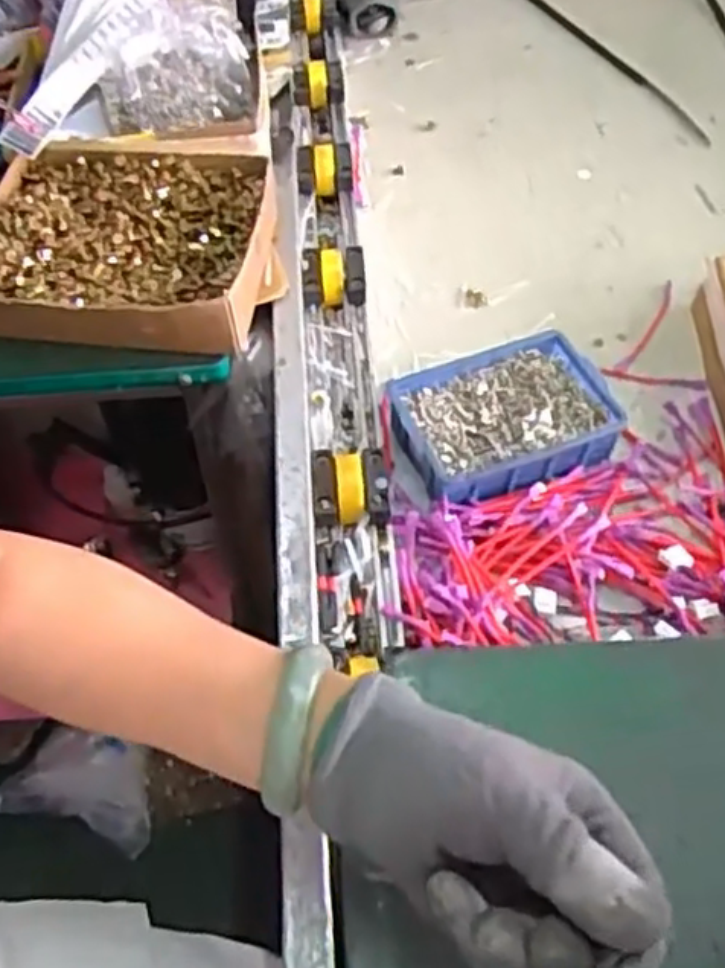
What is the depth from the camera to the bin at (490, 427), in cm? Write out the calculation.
Opposite edges: (396, 447), (606, 379)
Real span parallel to the image plane ~ 16.3 cm
Span in the image = sqrt((606 - 396)**2 + (447 - 379)**2) = 221 px
Focal length ~ 920 px
Depth = focal length * real span / span in the image = 920 * 16.3 / 221 = 67.9 cm
